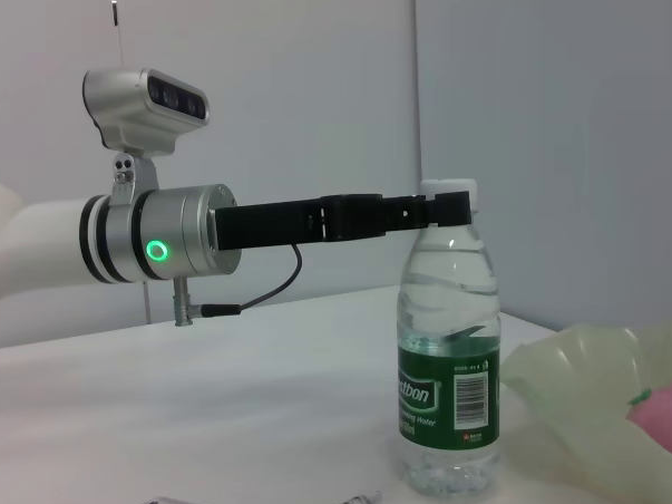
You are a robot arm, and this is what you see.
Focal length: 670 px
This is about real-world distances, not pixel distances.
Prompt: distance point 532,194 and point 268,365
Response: 31.7 cm

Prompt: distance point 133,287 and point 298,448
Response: 40.3 cm

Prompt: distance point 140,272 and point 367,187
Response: 48.2 cm

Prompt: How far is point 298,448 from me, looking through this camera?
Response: 45.7 cm

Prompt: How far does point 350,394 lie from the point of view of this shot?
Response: 54.4 cm

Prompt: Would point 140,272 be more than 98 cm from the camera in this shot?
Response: nope

